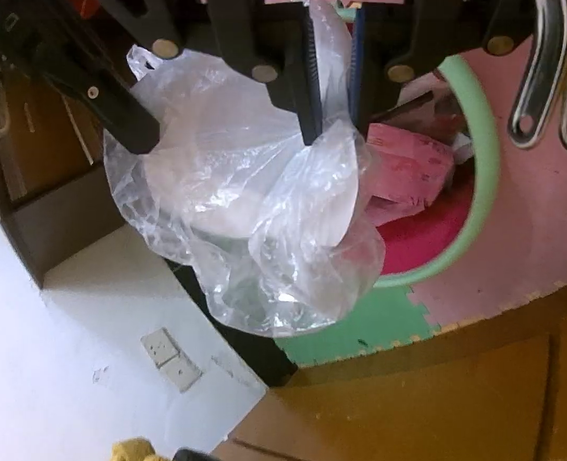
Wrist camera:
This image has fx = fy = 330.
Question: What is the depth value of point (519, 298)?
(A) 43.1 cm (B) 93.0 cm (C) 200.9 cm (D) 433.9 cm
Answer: A

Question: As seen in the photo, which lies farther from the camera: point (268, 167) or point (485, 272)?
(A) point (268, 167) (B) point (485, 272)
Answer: B

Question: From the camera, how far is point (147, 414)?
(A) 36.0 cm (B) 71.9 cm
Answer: B

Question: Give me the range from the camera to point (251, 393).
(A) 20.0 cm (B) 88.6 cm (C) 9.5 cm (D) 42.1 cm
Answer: B

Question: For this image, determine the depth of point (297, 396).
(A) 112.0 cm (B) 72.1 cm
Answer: B

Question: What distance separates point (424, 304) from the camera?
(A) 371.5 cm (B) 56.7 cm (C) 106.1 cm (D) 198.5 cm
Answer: B

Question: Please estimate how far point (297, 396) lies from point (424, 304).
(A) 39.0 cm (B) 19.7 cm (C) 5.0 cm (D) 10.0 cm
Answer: A

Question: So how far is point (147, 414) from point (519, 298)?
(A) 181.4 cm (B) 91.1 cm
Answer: B

